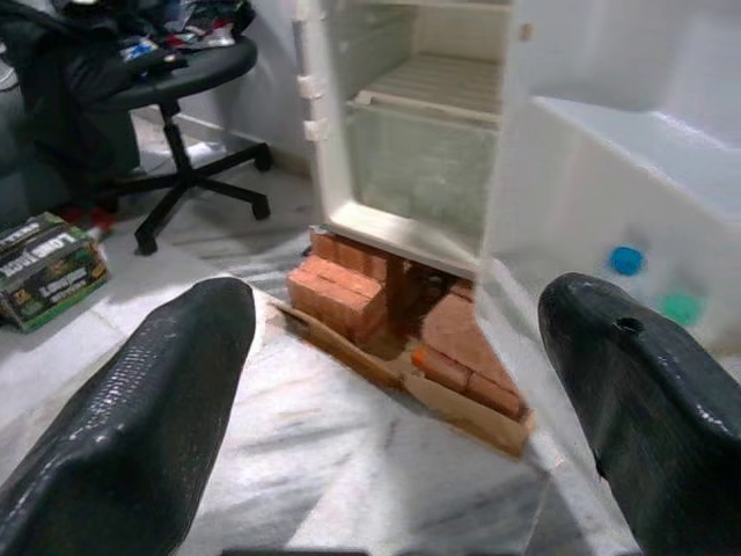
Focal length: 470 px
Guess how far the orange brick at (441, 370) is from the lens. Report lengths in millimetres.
853 millimetres

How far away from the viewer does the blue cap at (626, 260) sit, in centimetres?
44.2 centimetres

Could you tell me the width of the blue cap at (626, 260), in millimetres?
30 millimetres

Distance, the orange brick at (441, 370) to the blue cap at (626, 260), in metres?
0.465 metres

